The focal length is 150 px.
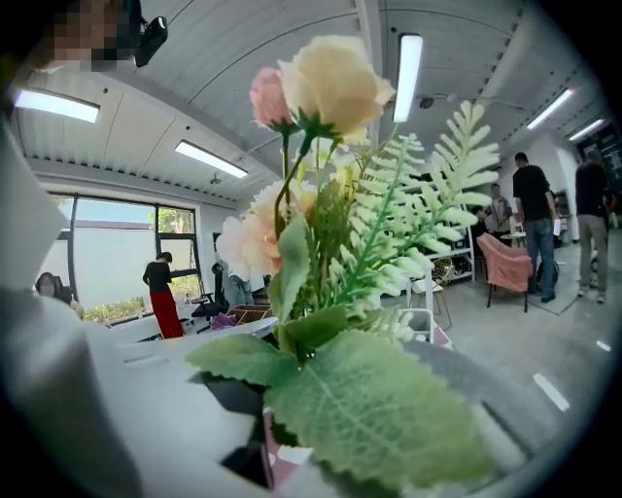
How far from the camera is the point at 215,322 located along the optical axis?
440 millimetres

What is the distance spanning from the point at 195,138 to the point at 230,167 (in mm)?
681

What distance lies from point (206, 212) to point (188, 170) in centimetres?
121.7

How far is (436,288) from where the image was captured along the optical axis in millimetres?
1171

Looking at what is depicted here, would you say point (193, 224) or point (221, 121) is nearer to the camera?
point (221, 121)

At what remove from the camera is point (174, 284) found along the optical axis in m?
2.441

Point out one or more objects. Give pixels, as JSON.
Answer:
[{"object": "broad green leaf", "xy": [379, 418]}, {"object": "flowers", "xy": [330, 88]}]

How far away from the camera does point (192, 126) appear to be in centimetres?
116.5

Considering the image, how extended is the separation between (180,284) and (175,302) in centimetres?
52.4

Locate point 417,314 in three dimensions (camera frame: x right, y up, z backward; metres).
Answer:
(0.290, -0.184, -0.314)

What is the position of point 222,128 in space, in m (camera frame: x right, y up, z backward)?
(-1.110, 1.510, -1.446)

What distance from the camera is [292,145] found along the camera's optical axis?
7.209 feet

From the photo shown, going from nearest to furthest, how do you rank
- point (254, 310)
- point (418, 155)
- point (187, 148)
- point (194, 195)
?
point (254, 310)
point (187, 148)
point (418, 155)
point (194, 195)

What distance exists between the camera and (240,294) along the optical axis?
2.631 metres

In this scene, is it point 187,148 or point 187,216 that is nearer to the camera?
point 187,148

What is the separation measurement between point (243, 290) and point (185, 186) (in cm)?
256.4

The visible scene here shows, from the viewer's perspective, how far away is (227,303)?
2.140m

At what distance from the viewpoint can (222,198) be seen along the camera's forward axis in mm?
3535
